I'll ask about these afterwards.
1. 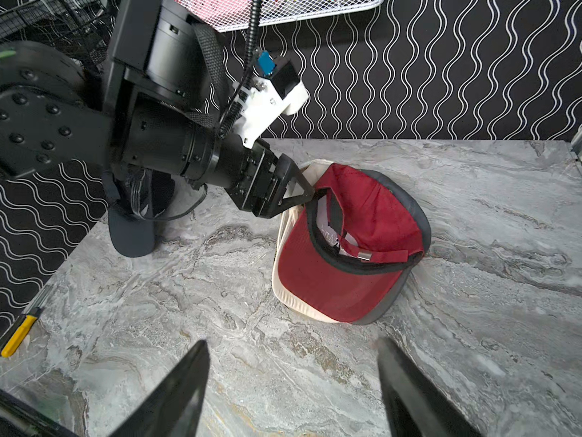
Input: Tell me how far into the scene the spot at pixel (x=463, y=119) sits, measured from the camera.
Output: approx. 57.3 cm
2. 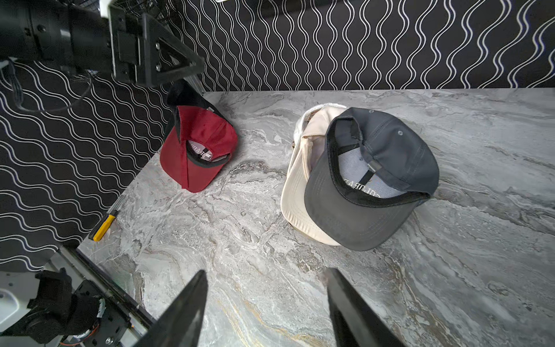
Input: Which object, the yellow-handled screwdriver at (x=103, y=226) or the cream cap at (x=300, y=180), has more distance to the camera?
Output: the yellow-handled screwdriver
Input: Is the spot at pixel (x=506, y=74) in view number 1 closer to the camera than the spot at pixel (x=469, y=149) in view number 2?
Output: no
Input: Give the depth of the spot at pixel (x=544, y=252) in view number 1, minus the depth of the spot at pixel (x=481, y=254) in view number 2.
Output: 10.4 cm
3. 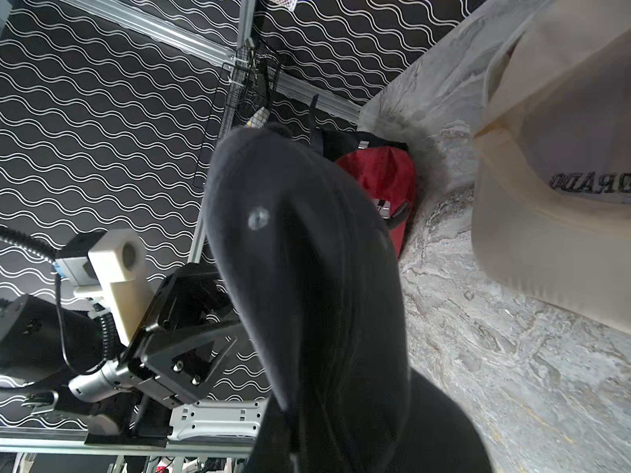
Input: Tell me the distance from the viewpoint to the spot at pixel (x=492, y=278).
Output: approx. 28.2 cm
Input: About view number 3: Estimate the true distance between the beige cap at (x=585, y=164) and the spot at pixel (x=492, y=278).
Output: approx. 12.2 cm
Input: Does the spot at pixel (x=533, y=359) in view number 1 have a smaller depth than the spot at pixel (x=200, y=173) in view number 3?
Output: yes
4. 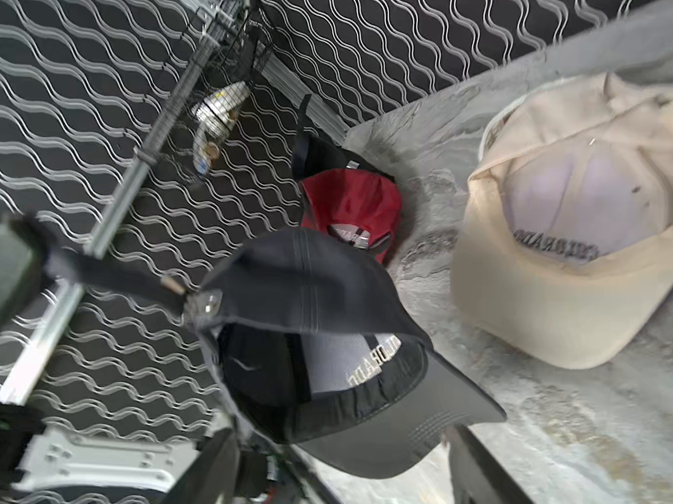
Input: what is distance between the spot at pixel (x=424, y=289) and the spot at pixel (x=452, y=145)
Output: approx. 26.2 cm
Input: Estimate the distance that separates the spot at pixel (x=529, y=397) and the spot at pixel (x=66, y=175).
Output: approx. 82.0 cm
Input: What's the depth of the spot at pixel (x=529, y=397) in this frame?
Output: approx. 33.4 cm
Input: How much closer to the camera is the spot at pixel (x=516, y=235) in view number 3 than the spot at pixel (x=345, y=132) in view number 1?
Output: 42.4 cm
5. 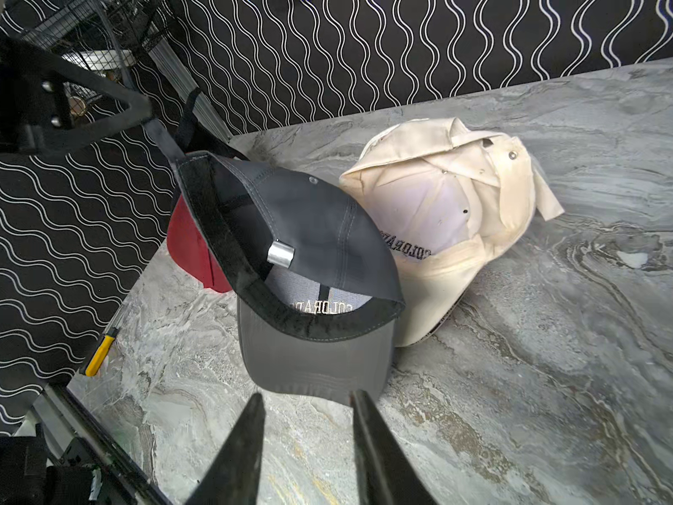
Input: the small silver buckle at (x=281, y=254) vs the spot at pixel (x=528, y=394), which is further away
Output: the spot at pixel (x=528, y=394)
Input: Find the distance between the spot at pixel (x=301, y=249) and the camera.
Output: approx. 22.8 cm
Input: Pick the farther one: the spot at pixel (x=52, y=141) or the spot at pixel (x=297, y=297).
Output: the spot at pixel (x=297, y=297)
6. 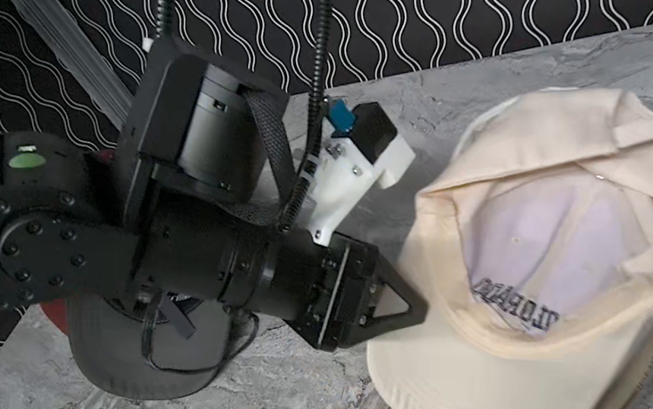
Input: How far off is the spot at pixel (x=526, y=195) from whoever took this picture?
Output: approx. 34.5 cm
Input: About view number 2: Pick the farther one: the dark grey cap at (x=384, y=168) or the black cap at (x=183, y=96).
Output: the black cap
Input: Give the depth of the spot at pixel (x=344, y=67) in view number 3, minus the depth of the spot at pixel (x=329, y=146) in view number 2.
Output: 35.4 cm
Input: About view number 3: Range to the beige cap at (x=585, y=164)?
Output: approx. 25.7 cm
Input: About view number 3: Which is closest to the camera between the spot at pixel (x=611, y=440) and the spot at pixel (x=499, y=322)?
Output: the spot at pixel (x=611, y=440)
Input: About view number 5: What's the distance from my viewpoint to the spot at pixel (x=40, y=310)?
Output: approx. 51.6 cm
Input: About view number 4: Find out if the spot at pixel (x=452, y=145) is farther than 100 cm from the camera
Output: no
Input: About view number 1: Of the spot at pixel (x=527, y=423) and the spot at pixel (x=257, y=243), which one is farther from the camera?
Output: the spot at pixel (x=257, y=243)
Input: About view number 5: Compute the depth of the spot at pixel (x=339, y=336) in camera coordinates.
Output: approx. 26.8 cm
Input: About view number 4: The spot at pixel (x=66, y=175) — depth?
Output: approx. 63.7 cm
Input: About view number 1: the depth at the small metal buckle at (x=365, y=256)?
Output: approx. 39.2 cm
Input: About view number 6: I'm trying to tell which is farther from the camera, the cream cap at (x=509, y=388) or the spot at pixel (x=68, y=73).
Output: the spot at pixel (x=68, y=73)
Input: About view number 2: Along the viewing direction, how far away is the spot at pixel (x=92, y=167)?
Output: approx. 62.4 cm
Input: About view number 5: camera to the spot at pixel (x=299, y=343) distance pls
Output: approx. 28.6 cm
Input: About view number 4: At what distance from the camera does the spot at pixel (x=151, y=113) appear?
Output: approx. 71.8 cm
